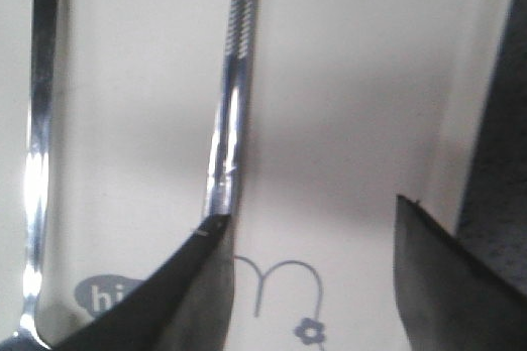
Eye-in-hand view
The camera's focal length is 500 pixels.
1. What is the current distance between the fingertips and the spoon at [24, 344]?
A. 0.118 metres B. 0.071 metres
A.
